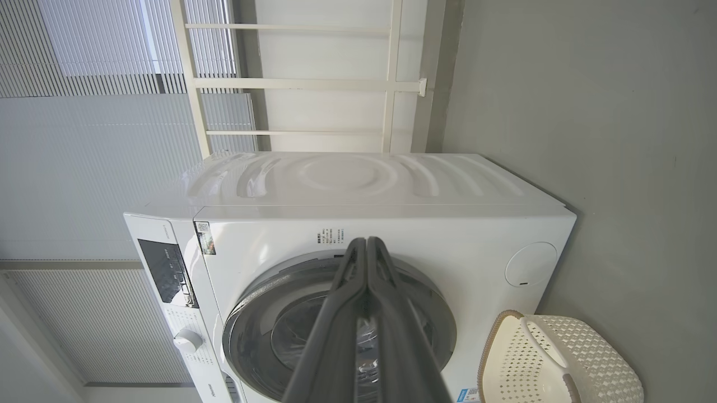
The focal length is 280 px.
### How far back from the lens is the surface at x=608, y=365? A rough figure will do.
36cm.

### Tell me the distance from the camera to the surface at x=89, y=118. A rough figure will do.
It's roughly 105cm from the lens.

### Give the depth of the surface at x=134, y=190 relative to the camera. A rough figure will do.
119cm.

